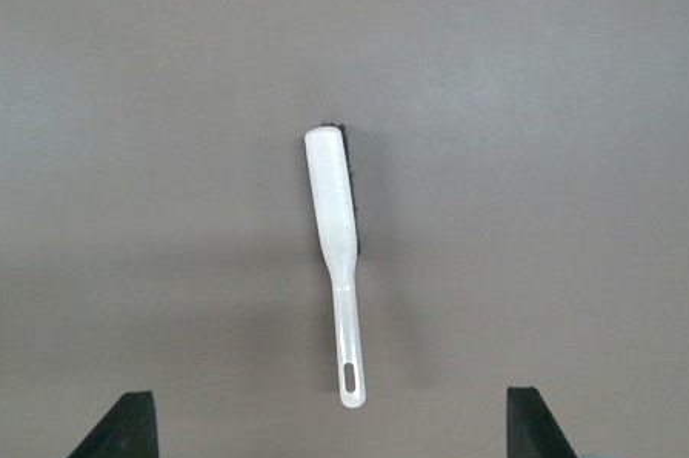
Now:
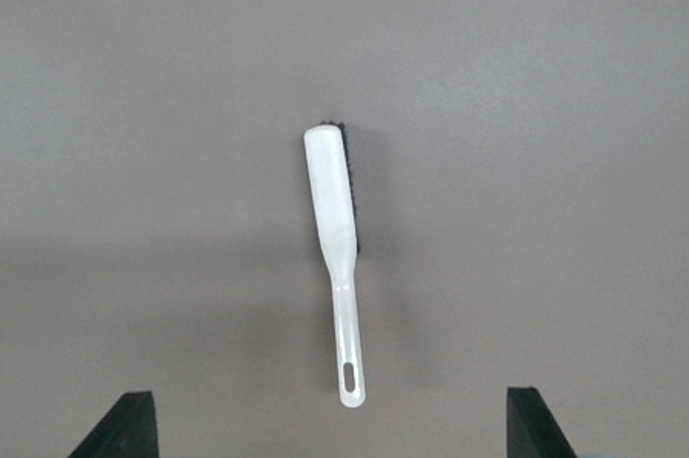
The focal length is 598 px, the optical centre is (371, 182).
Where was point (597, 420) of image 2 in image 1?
[597, 420]
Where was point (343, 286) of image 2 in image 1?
[344, 287]
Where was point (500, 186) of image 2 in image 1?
[500, 187]
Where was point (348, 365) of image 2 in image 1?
[348, 365]
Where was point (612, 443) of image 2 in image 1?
[613, 443]
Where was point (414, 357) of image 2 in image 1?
[415, 358]
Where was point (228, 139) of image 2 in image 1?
[229, 140]
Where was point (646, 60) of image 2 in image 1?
[645, 62]
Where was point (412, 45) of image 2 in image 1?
[412, 47]
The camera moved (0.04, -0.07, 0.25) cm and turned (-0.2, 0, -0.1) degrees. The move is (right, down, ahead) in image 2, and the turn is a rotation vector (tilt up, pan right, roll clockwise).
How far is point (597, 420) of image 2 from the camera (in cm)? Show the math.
In image 1: (597, 420)
Lens distortion: small
Corrected for the turn = (597, 420) rotated by (0.2, 0, 0.1) degrees = (596, 418)
Disparity in y = 418 - 420 = -2 px, too small to triangulate
Depth ≈ 64.3 cm
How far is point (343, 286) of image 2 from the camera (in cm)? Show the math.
In image 1: (344, 287)
Lens distortion: small
Corrected for the turn = (344, 287) rotated by (0.2, 0, 0.1) degrees = (344, 285)
Disparity in x = 344 - 343 = 1 px, too small to triangulate
Depth ≈ 60.6 cm
